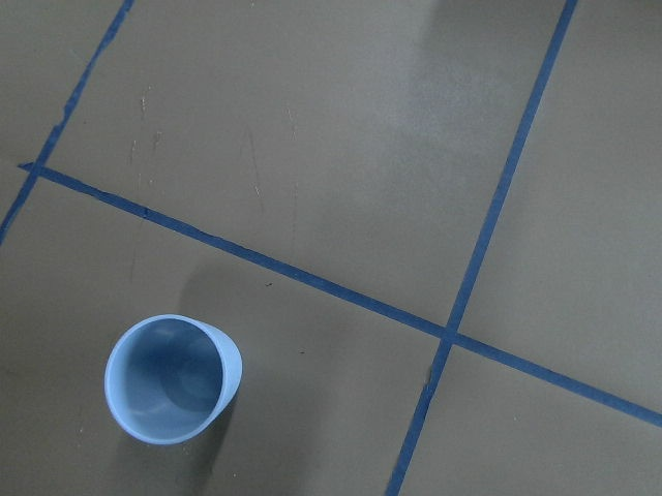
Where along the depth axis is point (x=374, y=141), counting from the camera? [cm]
~43.5 cm

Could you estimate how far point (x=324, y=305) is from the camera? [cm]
~40.9 cm

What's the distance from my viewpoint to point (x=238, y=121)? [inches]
~17.4 in

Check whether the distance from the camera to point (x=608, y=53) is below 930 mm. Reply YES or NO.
YES

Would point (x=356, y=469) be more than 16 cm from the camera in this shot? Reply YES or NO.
YES

